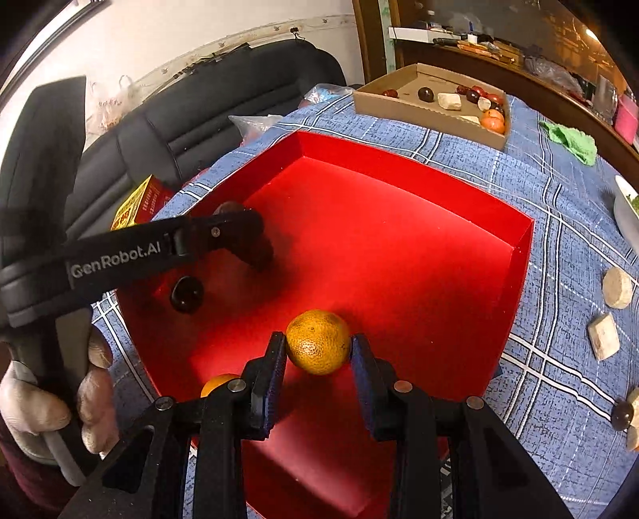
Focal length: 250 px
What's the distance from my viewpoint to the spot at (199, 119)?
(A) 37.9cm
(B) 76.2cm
(B) 76.2cm
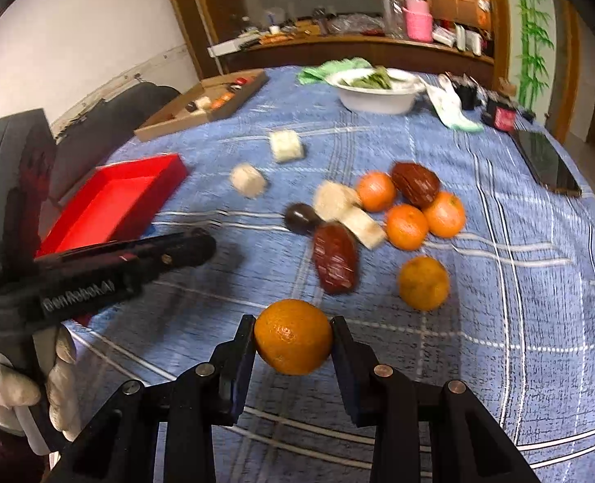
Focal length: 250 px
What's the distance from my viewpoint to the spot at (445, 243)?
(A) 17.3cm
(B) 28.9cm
(A) 17.3cm
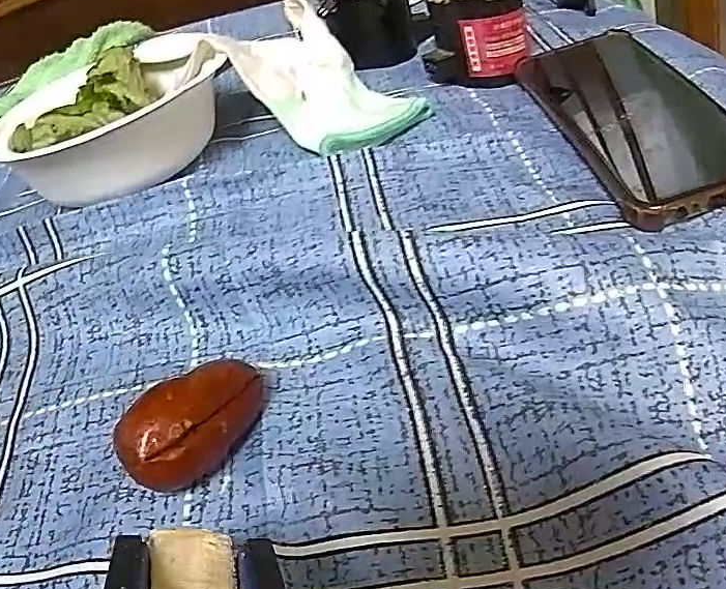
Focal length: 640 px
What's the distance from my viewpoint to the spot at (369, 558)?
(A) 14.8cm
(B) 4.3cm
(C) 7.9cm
(A) 14.8cm
